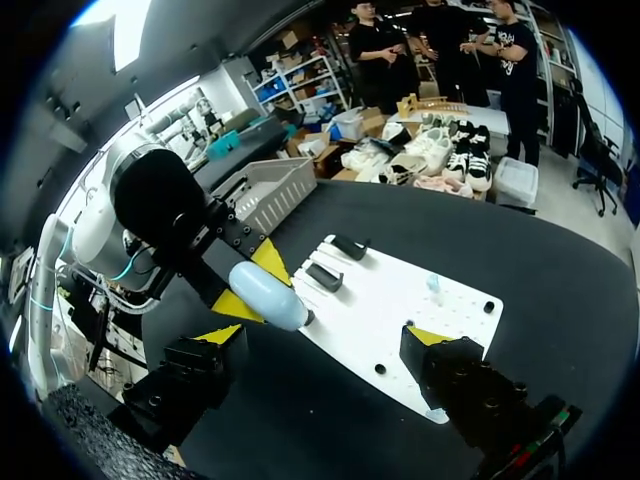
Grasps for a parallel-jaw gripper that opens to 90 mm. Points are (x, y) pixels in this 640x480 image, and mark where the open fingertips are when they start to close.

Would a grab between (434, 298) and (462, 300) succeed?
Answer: No

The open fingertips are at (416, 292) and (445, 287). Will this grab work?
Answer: Yes

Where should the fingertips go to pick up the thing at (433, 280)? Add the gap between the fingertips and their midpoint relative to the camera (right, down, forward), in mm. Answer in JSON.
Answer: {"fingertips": [[418, 289], [445, 291]], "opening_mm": 36, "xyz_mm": [130, 48, 229]}

